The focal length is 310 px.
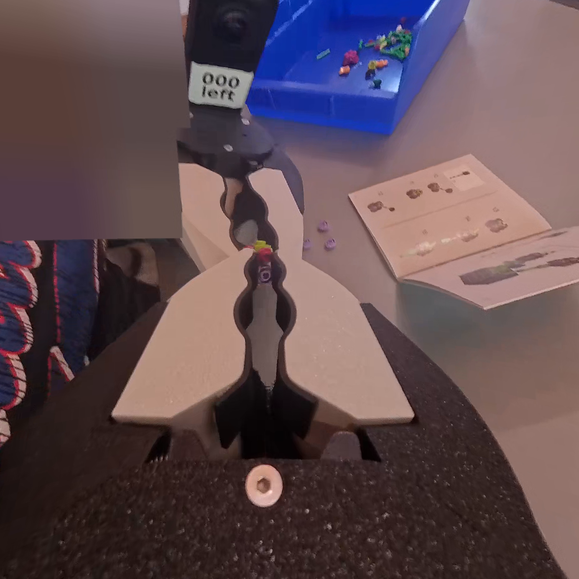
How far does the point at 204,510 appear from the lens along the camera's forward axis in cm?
4.8

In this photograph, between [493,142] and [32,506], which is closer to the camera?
[32,506]

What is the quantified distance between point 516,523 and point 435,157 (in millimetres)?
314

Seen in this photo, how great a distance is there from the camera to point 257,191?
0.590ft

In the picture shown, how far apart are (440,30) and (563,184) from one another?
7.70 inches

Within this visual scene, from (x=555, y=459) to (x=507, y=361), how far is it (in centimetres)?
5.3

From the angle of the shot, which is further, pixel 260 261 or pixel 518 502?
pixel 260 261

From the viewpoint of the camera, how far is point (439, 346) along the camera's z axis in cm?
21.7

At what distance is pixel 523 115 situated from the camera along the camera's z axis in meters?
0.308

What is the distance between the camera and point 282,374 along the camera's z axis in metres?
0.075

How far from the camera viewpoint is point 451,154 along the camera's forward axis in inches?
11.77

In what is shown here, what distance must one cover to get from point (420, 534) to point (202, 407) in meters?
0.043

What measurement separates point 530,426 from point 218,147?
0.808ft

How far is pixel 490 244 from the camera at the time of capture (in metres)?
0.243

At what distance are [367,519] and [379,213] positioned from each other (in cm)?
25.8

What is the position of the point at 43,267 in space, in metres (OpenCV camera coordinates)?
(-0.161, -0.015, 0.191)

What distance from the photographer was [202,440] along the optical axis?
0.070 meters

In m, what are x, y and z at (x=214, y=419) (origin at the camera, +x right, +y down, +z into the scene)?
(-0.017, 0.029, 0.069)

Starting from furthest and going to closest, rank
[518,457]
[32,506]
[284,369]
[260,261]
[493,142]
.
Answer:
1. [493,142]
2. [518,457]
3. [260,261]
4. [284,369]
5. [32,506]

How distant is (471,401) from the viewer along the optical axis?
199 millimetres

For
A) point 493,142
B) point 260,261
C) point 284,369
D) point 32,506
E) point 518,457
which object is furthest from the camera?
point 493,142

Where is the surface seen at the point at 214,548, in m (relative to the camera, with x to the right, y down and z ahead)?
(-0.011, 0.036, 0.045)

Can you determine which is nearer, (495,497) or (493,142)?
(495,497)
